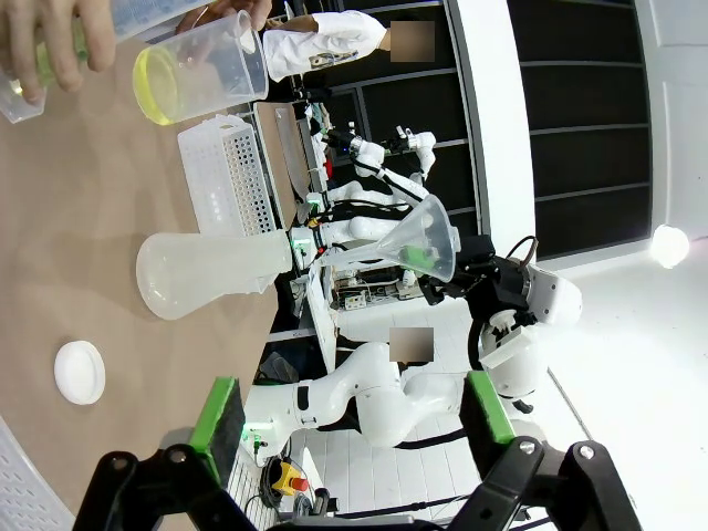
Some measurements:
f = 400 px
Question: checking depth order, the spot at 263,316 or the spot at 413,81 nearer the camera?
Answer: the spot at 263,316

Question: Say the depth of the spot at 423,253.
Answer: ~1.4ft

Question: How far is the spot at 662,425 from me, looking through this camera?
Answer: ~7.9ft

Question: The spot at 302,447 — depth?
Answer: ~4.0ft

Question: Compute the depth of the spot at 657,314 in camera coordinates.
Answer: ~11.5ft

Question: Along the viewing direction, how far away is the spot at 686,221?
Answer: ~12.7ft

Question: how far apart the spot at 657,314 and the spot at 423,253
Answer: ~15.0ft

